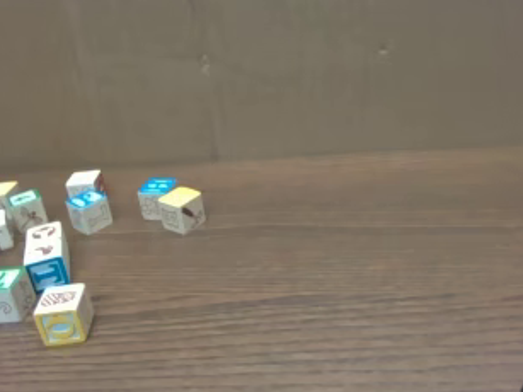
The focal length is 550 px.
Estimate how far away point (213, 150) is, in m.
0.654
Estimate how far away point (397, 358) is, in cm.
33.9
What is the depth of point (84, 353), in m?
0.380
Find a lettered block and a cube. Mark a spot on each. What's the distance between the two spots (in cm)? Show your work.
Lettered block: pixel (87, 207), depth ≈ 52.2 cm
Cube: pixel (4, 294), depth ≈ 41.0 cm
Gap in the image plane ≈ 6.5 cm
Depth gap = 52.2 − 41.0 = 11.2 cm
Straight-line distance = √(gap in the image plane² + depth gap²) = √(6.5² + 11.2²) = 12.9 cm
